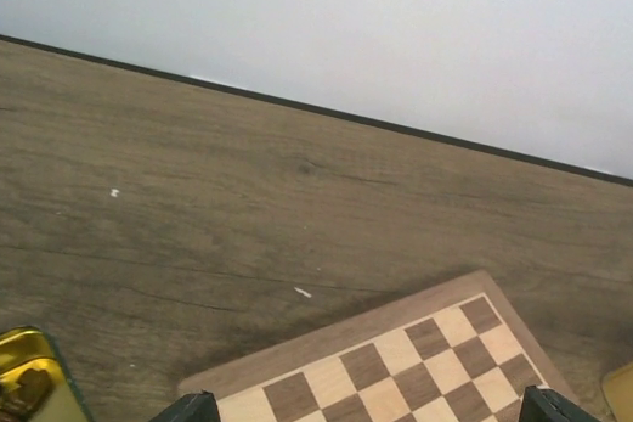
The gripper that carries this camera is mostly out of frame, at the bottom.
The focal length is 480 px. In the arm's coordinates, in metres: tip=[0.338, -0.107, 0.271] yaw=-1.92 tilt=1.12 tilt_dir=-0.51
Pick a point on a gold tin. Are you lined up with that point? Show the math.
Gold tin: pixel (24, 348)
Spot straight below the gripper: below the picture
Error right in the picture ≈ -0.150 m
Error up in the picture ≈ 0.099 m
Picture right, in the arm's axes = (cos(yaw), sin(yaw)) = (cos(-1.92), sin(-1.92)) = (-0.342, -0.940)
Picture up, in the arm's axes = (-sin(yaw), cos(yaw)) = (0.940, -0.342)
Move = error right × picture right + error up × picture up = -0.150 × (-0.342, -0.940) + 0.099 × (0.940, -0.342) = (0.144, 0.107) m
Goal = tip + move = (0.338, -0.107) + (0.144, 0.107) = (0.482, 0.000) m
Distance to move = √(0.144² + 0.107²) = 0.179 m
Lined up (within 0.02 m)? 0.179 ≥ 0.02, so no
